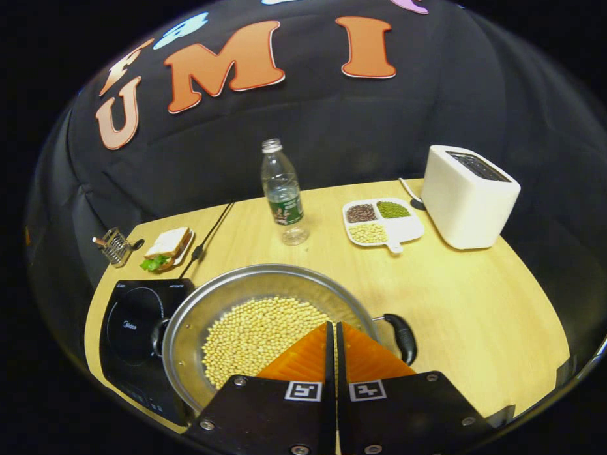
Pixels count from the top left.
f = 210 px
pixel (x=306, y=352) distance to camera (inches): 3.9
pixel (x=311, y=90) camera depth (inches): 17.3
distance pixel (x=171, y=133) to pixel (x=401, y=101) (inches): 27.1
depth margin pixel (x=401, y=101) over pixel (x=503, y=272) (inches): 7.9
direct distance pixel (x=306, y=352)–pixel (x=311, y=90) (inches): 23.3
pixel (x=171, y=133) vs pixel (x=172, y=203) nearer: pixel (x=171, y=133)
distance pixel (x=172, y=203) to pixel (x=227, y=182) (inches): 10.5
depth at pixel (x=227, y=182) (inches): 24.6
